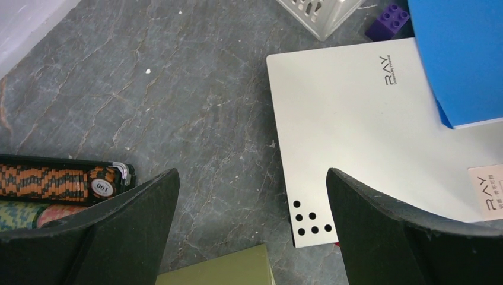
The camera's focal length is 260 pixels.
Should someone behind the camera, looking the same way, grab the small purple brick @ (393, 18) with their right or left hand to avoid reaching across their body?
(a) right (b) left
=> a
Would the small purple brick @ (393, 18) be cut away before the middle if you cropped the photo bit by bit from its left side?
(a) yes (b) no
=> b
